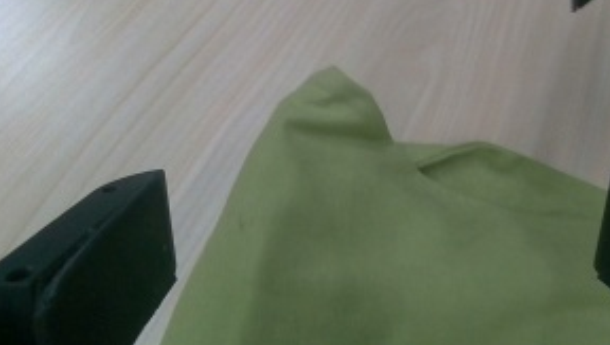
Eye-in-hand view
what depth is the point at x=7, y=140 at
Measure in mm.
~242 mm
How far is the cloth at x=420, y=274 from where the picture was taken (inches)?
~7.8 in
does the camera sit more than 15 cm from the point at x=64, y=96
yep
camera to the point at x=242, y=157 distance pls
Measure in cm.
~23.3 cm
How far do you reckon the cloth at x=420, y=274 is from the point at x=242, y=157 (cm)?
~10.2 cm
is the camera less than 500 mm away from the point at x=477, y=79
yep
